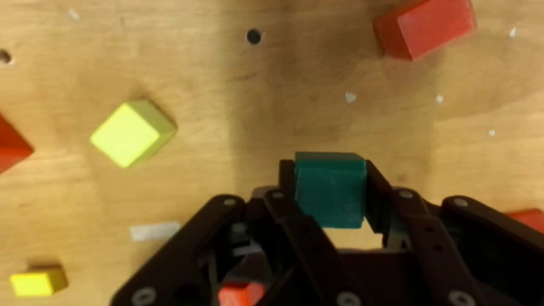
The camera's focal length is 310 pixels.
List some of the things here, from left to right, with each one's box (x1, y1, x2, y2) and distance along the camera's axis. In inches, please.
yellow block: [10, 269, 67, 297], 9.6 in
yellow block: [91, 100, 176, 168], 7.4 in
red block: [374, 0, 476, 60], 6.4 in

